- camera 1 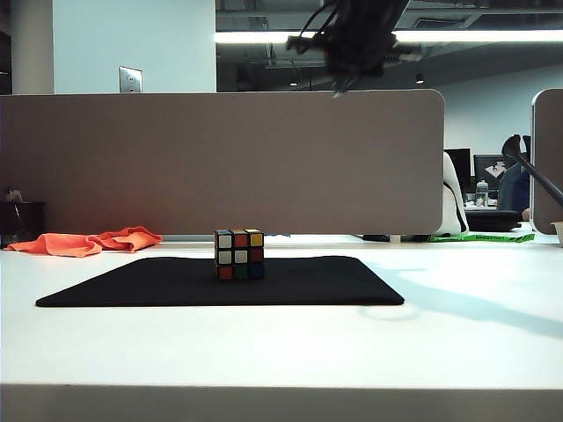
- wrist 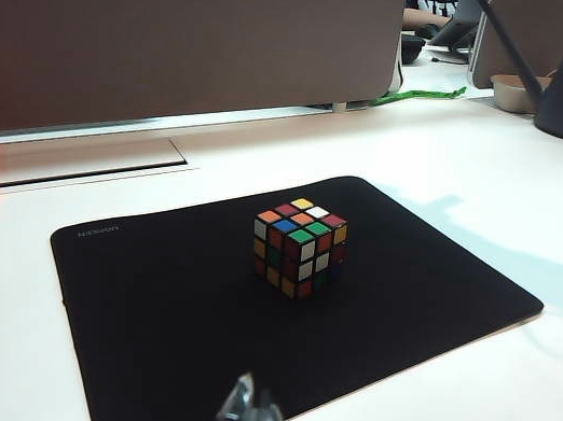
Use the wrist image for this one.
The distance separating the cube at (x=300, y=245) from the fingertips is 11.4 inches.
